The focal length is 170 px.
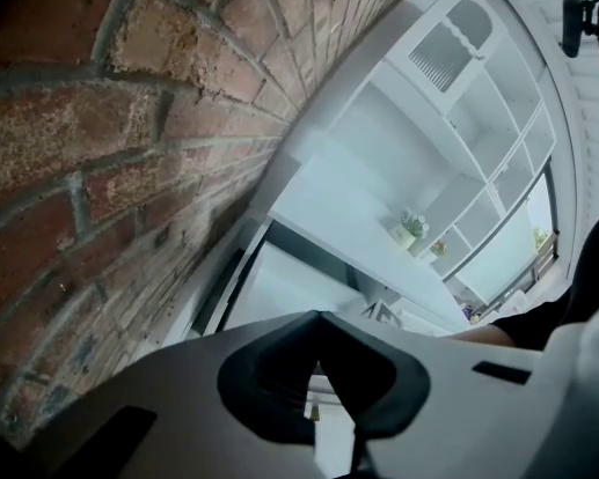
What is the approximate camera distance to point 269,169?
867 mm

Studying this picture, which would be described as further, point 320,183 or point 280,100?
point 320,183

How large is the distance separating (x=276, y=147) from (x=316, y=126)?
0.881ft

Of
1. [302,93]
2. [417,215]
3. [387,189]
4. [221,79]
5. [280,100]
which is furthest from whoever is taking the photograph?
[387,189]

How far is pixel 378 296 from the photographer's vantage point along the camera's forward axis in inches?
18.71

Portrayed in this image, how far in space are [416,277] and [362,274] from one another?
20.9cm

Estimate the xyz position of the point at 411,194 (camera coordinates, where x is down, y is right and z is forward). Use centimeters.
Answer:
(-25.4, 64.5, 86.9)

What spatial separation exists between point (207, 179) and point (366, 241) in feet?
1.448

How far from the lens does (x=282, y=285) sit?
46.4 centimetres

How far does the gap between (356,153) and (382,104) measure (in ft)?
0.905

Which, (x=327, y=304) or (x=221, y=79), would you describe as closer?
(x=221, y=79)

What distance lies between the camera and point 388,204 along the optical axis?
36.30 inches

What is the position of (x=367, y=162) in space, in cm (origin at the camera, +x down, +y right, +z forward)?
(-39.8, 34.9, 80.9)

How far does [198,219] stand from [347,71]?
0.895 metres

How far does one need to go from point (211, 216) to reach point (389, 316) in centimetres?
45.1

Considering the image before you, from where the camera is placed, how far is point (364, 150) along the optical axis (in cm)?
77.8

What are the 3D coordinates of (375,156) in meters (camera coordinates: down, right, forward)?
(-0.424, 0.387, 0.786)

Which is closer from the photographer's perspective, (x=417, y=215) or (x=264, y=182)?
(x=417, y=215)

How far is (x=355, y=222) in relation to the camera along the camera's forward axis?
1.836 feet

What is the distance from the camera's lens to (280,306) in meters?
0.419

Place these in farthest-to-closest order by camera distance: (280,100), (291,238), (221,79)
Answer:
(291,238) → (280,100) → (221,79)

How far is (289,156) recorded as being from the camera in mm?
858

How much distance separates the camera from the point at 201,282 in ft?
1.857
